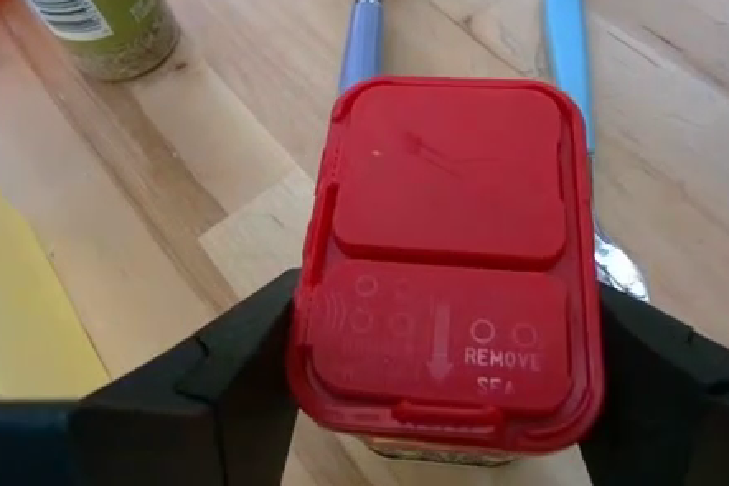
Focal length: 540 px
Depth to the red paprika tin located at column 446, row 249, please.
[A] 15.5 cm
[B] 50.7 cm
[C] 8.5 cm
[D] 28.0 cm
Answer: C
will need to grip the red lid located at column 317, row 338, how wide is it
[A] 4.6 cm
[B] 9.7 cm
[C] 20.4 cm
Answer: A
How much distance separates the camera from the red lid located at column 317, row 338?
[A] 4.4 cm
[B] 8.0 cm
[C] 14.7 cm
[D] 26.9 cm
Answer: B
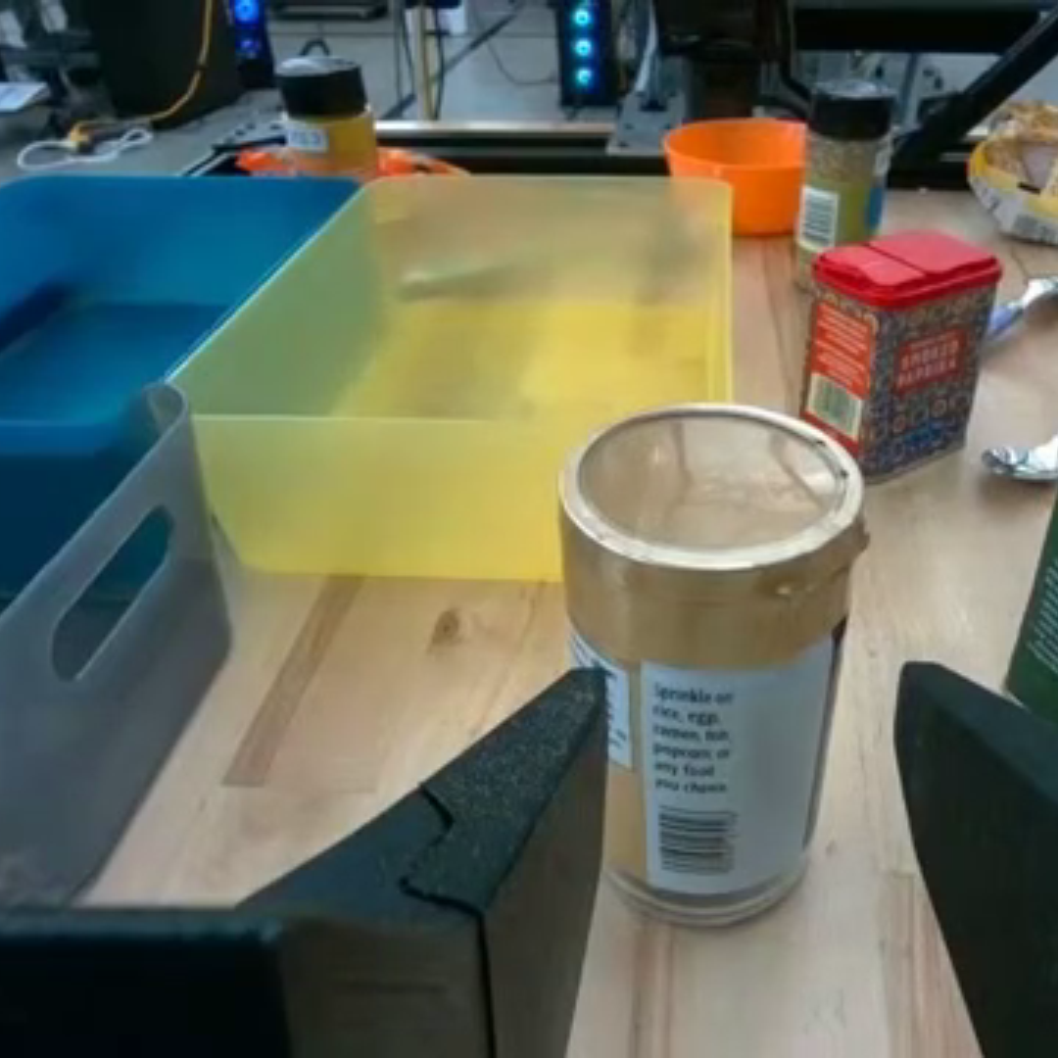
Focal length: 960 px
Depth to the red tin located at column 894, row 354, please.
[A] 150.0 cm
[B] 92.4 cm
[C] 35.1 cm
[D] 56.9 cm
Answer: C
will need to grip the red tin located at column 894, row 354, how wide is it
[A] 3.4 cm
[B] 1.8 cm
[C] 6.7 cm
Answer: C
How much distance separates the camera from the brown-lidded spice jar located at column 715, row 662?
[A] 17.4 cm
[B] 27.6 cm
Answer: A
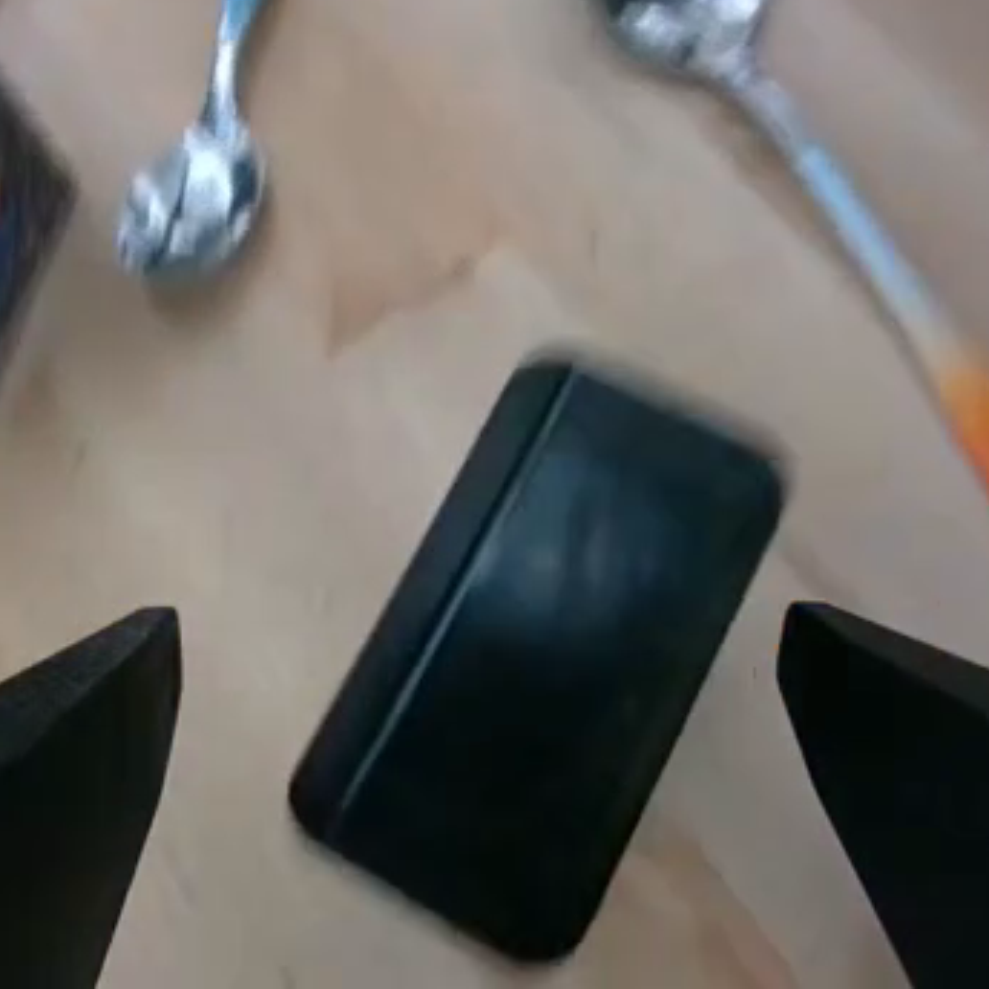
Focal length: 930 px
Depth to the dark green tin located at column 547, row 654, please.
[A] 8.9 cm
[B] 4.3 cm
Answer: A
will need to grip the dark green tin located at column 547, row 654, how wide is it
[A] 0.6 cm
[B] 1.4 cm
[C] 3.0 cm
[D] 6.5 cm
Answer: C
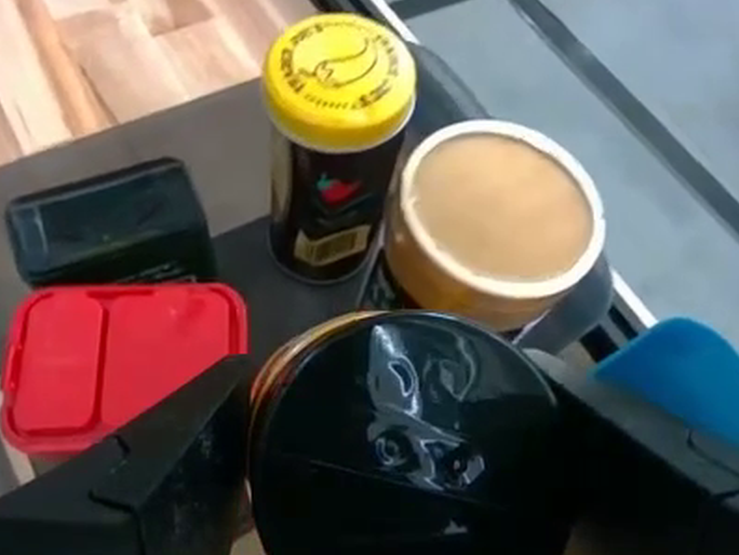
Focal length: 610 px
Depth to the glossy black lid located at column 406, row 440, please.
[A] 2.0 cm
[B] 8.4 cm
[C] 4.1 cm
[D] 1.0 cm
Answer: B
